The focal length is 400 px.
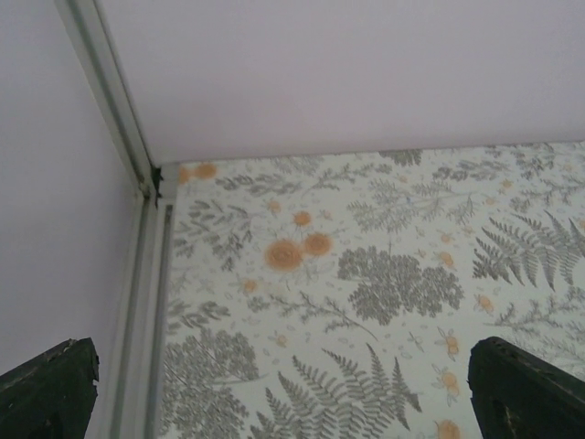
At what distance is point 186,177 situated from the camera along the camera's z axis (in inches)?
19.51

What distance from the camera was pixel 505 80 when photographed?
0.48 metres

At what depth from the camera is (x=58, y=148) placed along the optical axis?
31.6 cm

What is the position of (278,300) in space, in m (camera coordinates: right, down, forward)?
(-0.015, 0.082, 0.402)

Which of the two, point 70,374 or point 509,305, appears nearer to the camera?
point 70,374

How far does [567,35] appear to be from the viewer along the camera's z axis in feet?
1.44

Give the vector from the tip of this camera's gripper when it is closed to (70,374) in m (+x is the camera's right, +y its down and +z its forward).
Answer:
(-0.045, -0.001, -0.013)

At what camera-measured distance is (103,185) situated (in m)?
0.42

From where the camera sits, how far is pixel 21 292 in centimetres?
25.3

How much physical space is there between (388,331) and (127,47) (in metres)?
0.39

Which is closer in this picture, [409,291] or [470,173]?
[409,291]

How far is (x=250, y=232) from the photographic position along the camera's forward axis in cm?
45.0

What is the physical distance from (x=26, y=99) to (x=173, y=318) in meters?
0.23

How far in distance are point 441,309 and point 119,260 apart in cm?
35.7

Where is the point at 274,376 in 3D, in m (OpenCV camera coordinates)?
(-0.017, 0.142, 0.357)

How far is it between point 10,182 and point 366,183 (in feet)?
1.23

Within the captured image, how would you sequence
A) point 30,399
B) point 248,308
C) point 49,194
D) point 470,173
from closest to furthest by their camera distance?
point 30,399, point 49,194, point 248,308, point 470,173

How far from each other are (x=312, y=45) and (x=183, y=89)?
0.494 ft

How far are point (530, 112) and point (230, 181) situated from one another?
0.40m

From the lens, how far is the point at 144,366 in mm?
365

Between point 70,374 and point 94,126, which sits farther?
point 94,126

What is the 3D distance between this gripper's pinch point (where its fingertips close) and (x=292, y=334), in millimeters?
296

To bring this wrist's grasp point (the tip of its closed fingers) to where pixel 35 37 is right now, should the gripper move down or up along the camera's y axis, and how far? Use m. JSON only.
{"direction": "up", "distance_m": 0.171}

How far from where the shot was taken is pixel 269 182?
497mm

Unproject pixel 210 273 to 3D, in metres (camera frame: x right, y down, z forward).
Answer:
(-0.088, 0.057, 0.417)

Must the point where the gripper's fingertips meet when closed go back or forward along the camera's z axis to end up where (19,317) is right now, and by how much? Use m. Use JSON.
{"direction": "forward", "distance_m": 0.154}

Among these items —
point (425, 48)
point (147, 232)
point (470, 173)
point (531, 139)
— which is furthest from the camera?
point (531, 139)
